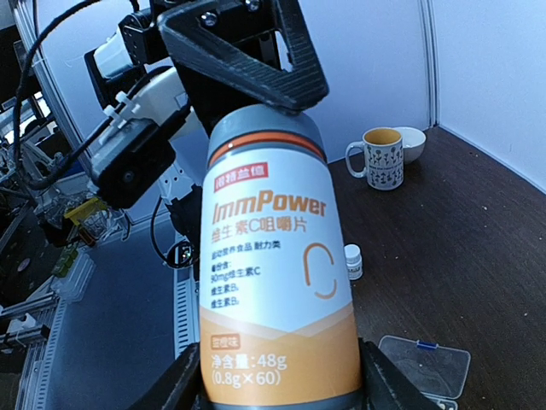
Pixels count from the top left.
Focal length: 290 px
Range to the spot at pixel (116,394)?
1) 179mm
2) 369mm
2
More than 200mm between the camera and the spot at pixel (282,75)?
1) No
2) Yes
1
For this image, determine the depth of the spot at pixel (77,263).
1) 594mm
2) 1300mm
1
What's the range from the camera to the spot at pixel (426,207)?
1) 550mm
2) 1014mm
1
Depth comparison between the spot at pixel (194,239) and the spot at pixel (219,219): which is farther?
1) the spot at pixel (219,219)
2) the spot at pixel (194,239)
2
